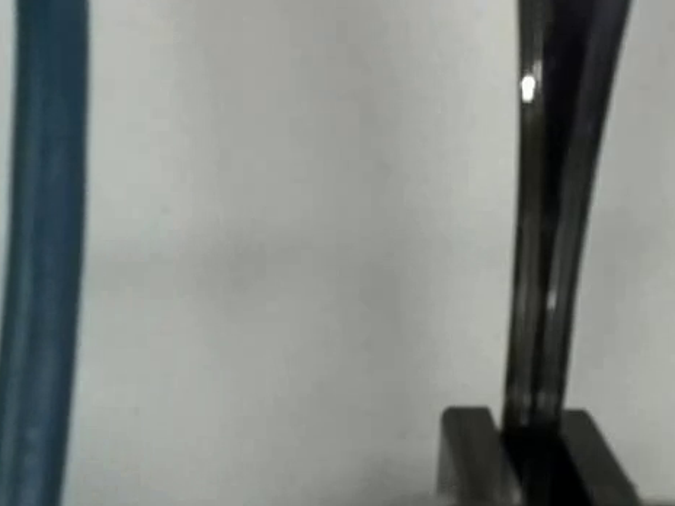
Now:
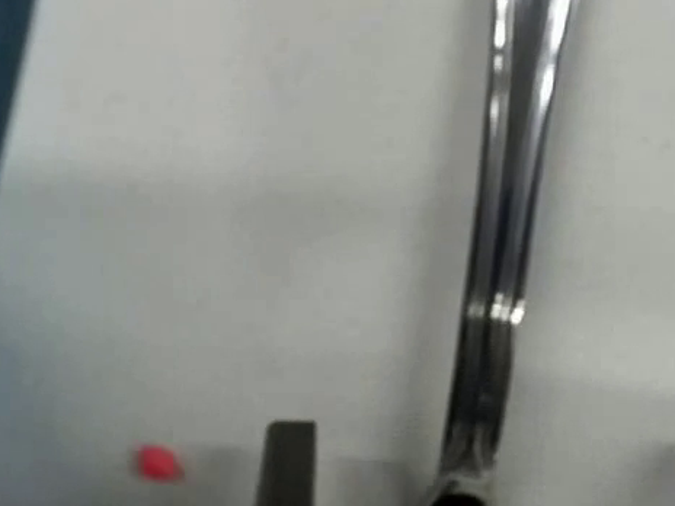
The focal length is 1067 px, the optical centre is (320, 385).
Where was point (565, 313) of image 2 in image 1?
hidden
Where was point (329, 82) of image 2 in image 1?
[307, 300]
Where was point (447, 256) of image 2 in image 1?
[432, 441]
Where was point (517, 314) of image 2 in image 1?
hidden
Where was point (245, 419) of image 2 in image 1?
out of view
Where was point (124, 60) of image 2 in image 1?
[118, 301]
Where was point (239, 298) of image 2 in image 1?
[245, 501]
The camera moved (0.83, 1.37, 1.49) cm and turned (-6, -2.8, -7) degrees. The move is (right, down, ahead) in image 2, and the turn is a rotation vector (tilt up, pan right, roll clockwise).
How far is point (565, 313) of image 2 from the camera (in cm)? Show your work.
Match in image 1: hidden, so can't triangulate
Depth by eye ≈ 17.1 cm
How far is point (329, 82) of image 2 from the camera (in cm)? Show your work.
Match in image 1: (307, 300)
Lens distortion: small
Corrected for the turn = (307, 300) rotated by (6, 2.8, 7) degrees = (377, 189)
Disparity in y = 189 - 82 = 107 px
Pixels from centre = 189 - 385 = -196 px
Depth = (focal length × move down - pixels from centre × move ahead) / disparity = (1067 × 1.37 - (-196) × 1.49) / 107 = (1461.79 - (-292.04)) / 107 = 1753.83 / 107 = 16.4 cm
